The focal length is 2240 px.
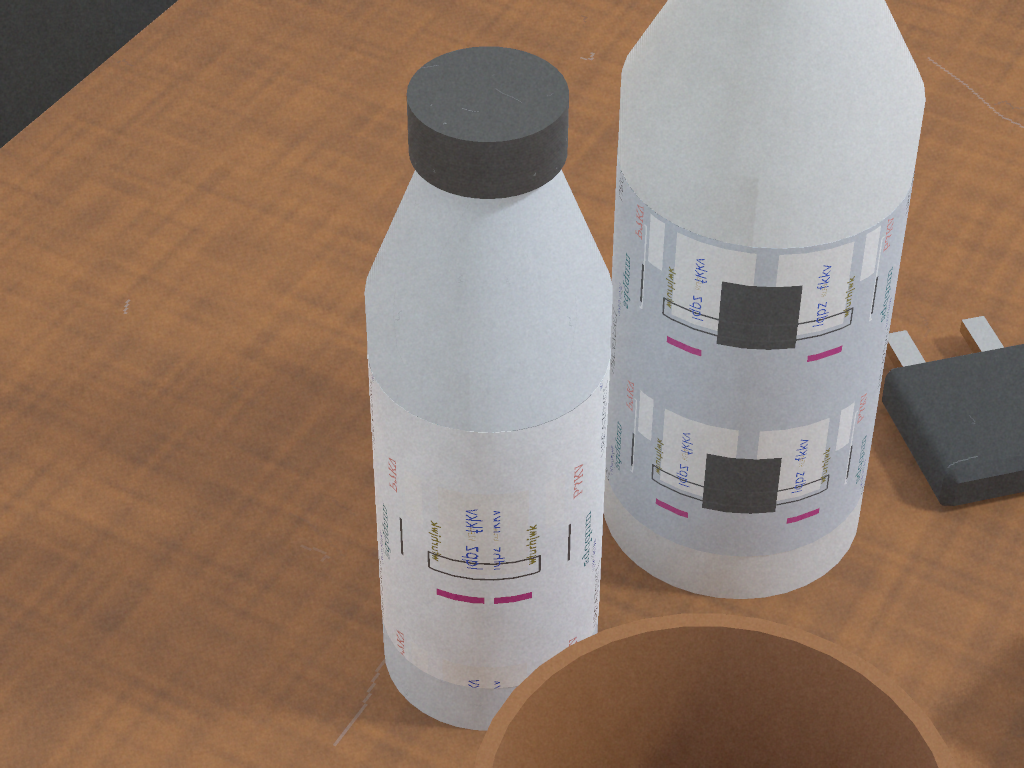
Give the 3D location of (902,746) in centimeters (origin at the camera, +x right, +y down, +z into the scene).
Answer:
(6.7, 6.2, 38.3)

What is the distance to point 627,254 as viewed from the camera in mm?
484

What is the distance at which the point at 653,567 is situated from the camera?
534mm

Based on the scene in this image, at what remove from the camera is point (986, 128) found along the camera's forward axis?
66.7 centimetres

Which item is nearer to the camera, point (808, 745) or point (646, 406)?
point (808, 745)

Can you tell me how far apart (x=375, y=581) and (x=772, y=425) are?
0.106 metres

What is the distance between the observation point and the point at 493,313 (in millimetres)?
423

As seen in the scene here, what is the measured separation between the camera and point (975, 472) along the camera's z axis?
21.47 inches

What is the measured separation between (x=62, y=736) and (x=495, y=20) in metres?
0.299

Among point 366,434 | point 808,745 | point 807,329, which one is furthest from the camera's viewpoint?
point 366,434

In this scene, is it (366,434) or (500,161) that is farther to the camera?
(366,434)

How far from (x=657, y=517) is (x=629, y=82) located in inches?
4.35

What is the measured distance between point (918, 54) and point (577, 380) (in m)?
0.298

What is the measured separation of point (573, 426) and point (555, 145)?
0.208 ft

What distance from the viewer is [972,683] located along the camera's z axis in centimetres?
51.3

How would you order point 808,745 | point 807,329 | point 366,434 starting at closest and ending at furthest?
point 808,745
point 807,329
point 366,434

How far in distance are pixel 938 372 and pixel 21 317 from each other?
0.799ft

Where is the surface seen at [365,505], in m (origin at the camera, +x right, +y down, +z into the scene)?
(-0.036, 0.030, 0.553)

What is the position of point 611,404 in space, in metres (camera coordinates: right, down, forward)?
(0.023, 0.005, 0.522)

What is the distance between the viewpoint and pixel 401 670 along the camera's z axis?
1.652 feet

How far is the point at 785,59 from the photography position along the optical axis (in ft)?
1.439

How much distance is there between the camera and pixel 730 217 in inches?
17.87
